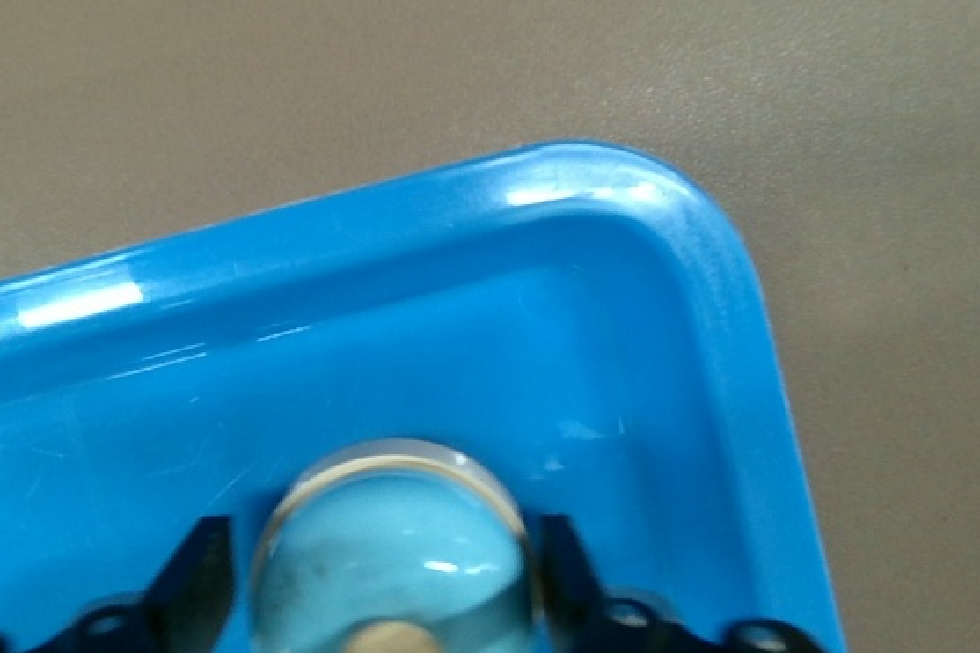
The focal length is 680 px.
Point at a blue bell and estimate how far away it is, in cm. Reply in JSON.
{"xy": [389, 578], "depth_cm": 12.4}
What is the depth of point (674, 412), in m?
0.14
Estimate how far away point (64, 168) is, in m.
0.16
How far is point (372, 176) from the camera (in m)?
0.16
